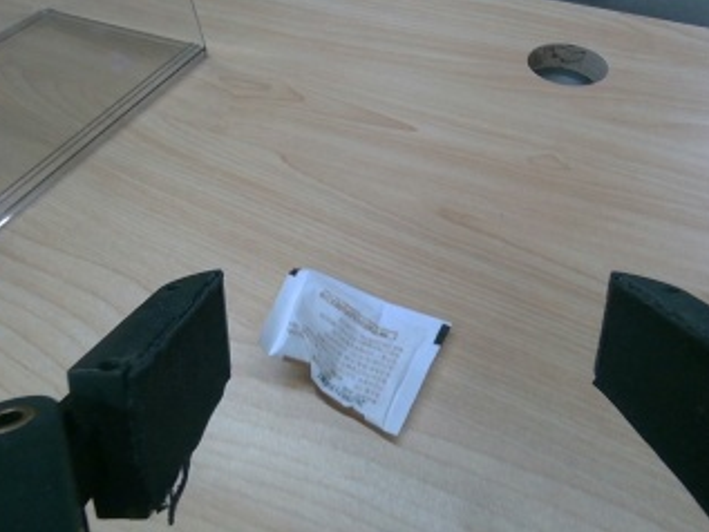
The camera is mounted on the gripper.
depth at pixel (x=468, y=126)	271 mm
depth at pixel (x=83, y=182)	257 mm
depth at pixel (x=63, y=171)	261 mm
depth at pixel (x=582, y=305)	199 mm
